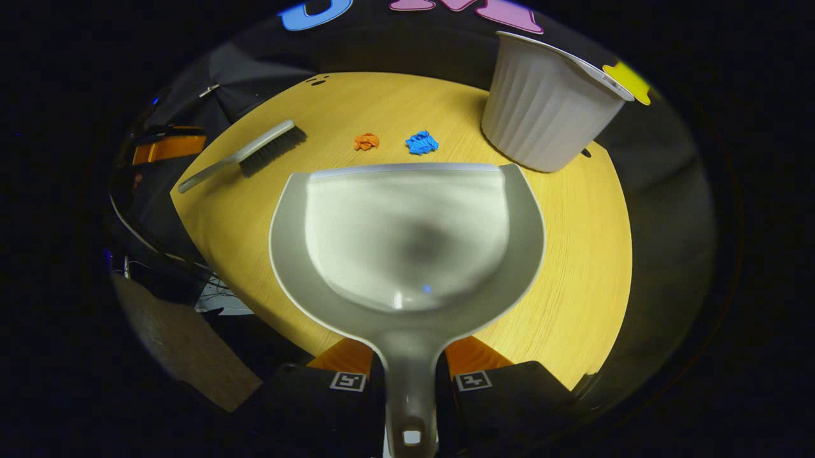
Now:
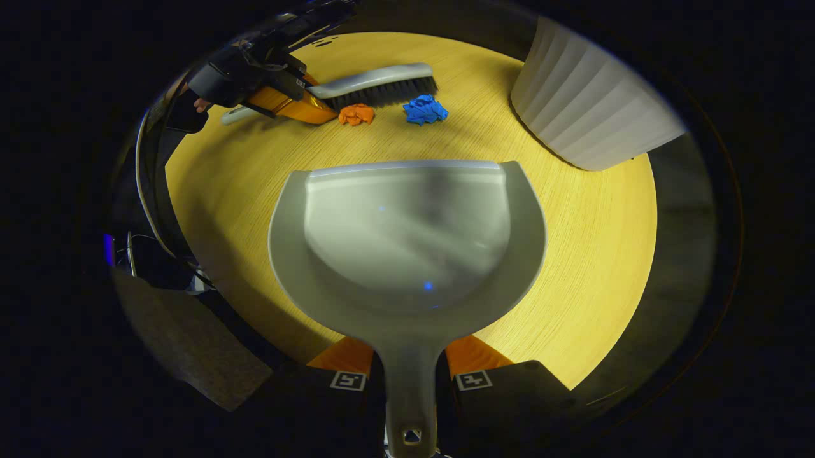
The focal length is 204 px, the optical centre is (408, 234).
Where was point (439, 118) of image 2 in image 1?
[433, 148]
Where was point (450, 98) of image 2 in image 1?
[438, 131]
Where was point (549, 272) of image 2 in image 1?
hidden
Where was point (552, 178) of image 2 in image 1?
hidden
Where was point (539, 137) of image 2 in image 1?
[506, 153]
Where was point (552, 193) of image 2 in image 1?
hidden
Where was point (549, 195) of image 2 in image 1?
hidden
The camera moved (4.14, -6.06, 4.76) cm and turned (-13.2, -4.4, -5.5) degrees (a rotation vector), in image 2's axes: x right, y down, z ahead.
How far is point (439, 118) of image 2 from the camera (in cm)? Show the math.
In image 1: (433, 148)
Lens distortion: too large to triangulate
Depth by eye ≈ 19.6 cm
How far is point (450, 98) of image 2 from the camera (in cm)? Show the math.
In image 1: (438, 131)
Lens distortion: too large to triangulate
Depth by eye ≈ 20.8 cm
